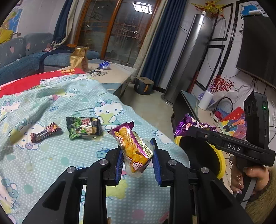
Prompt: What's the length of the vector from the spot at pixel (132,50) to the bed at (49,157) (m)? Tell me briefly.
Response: The spot at pixel (132,50) and the bed at (49,157) are 2.433 m apart.

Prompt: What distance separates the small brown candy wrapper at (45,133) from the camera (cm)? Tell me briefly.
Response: The distance from the camera to the small brown candy wrapper at (45,133) is 16.4 cm.

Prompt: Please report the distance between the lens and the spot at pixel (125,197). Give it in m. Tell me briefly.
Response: The distance between the lens and the spot at pixel (125,197) is 0.135 m.

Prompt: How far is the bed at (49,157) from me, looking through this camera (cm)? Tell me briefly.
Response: The camera is separated from the bed at (49,157) by 14.0 cm.

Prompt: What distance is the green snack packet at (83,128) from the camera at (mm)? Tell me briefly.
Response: From the lens, the green snack packet at (83,128) is about 210 mm away.

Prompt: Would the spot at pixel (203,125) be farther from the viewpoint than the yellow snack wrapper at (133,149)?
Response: Yes.

